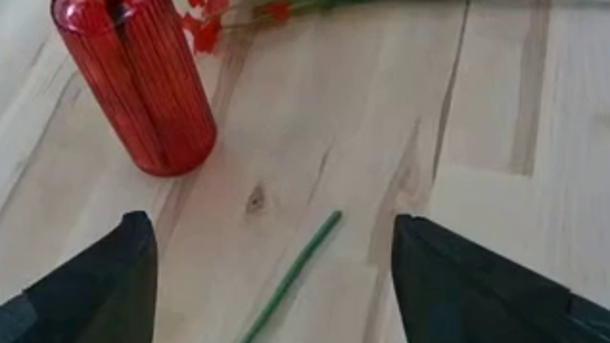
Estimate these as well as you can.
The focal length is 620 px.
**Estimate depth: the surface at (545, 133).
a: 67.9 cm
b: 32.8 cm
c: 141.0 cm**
b: 32.8 cm

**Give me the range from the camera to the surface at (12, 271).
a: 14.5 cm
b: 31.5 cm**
b: 31.5 cm

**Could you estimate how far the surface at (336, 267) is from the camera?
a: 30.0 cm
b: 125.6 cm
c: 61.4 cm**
a: 30.0 cm

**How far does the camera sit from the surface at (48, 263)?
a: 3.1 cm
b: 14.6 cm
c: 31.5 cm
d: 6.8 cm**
c: 31.5 cm

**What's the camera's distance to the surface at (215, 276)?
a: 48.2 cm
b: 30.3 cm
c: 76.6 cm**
b: 30.3 cm

